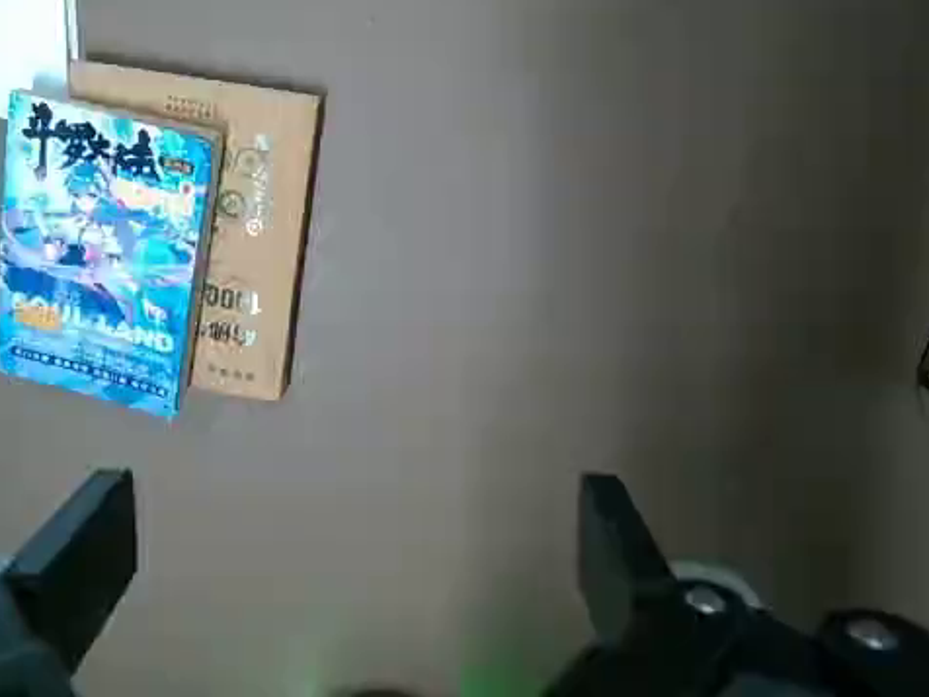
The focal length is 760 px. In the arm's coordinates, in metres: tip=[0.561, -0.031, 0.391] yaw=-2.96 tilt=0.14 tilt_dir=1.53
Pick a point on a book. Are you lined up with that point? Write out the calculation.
Book: at (110, 190)
Where the gripper would land: (415, 167)
Gap right in the picture: about -0.205 m
Gap up in the picture: about -0.009 m
Picture right, in the arm's axes = (cos(yaw), sin(yaw)) = (cos(-2.96), sin(-2.96)) = (-0.984, -0.181)
Picture up, in the arm's axes = (-sin(yaw), cos(yaw)) = (0.181, -0.984)
Move = gap right * picture right + gap up * picture up = -0.205 * (-0.984, -0.181) + (-0.009) * (0.181, -0.984) = (0.200, 0.046) m
New position = tip + move = (0.561, -0.031) + (0.200, 0.046) = (0.761, 0.015) m
Length of the move = sqrt(0.200^2 + 0.046^2) = 0.205 m
Lined up (within 0.02 m)? 0.205 >= 0.02, so no
